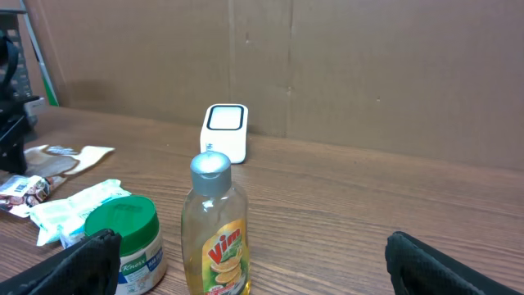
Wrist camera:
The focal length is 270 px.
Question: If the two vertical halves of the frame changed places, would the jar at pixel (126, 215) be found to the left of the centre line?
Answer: no

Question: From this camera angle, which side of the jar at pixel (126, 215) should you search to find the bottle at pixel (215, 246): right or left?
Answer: right

